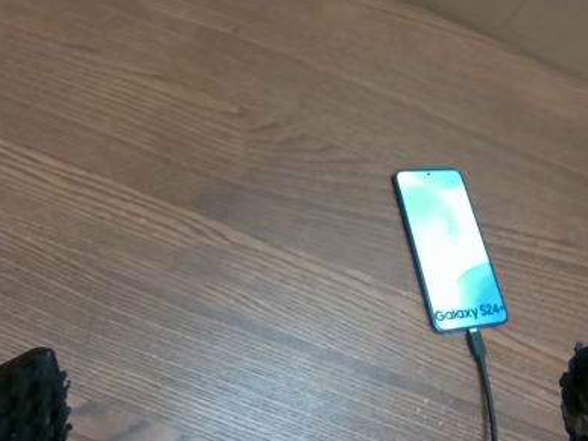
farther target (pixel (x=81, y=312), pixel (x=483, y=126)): pixel (x=483, y=126)
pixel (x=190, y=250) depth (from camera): 0.408 meters
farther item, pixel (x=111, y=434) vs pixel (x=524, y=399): pixel (x=524, y=399)
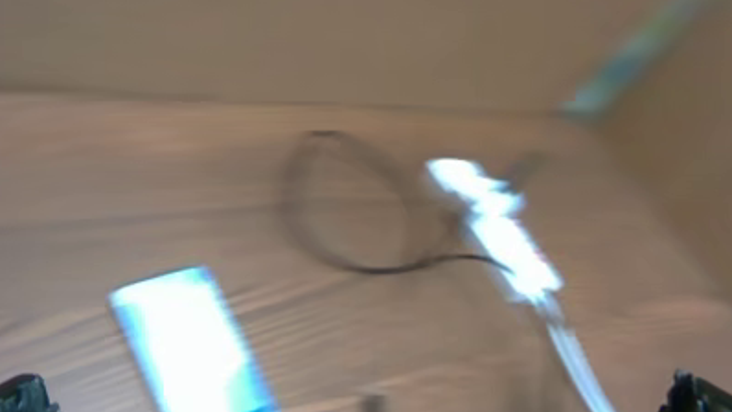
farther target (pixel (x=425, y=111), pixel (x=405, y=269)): pixel (x=425, y=111)
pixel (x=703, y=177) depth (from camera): 0.964 meters
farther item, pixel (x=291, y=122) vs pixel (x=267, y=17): pixel (x=291, y=122)
